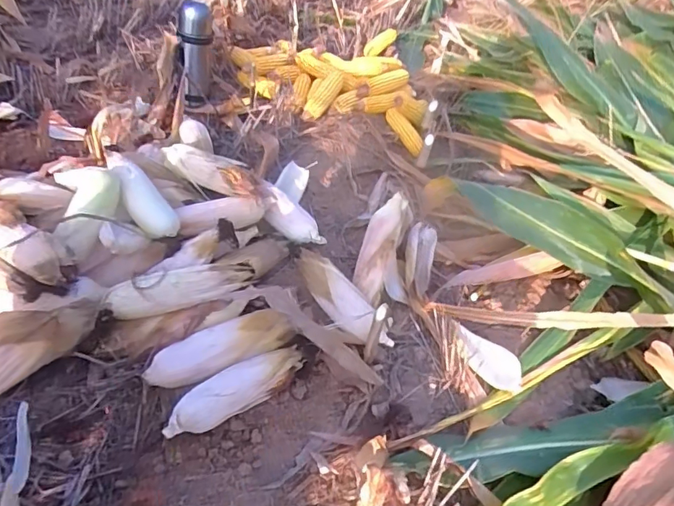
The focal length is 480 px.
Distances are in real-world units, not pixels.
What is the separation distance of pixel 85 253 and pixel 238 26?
1.33 metres

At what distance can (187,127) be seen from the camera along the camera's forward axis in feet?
3.97

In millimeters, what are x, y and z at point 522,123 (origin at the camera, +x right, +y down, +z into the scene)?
(552, -385, 1436)

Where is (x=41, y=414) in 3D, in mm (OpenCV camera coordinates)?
(-442, 241, 724)

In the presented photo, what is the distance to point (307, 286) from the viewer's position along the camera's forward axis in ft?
3.04

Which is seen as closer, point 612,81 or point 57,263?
point 57,263

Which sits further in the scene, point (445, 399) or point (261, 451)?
point (445, 399)

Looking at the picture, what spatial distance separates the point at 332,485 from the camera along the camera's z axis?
742mm

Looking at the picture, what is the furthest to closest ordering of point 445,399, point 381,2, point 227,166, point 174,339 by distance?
1. point 381,2
2. point 227,166
3. point 445,399
4. point 174,339

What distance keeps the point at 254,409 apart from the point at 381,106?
42.17 inches

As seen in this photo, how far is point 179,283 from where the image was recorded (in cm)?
80.6

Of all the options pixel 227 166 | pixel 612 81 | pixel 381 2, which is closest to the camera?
pixel 227 166

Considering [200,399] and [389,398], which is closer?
[200,399]

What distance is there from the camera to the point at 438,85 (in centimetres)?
168.0

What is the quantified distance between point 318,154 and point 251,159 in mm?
177

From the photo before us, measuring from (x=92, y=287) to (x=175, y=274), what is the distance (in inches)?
5.06

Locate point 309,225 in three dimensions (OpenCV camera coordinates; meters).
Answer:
(-0.059, -0.059, 1.043)

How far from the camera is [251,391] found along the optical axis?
743mm

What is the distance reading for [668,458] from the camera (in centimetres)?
66.1

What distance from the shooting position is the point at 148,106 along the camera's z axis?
1.35 meters

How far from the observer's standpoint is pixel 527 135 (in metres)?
1.42

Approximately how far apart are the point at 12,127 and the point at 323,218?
0.81 meters

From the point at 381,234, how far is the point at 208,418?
47.0 centimetres
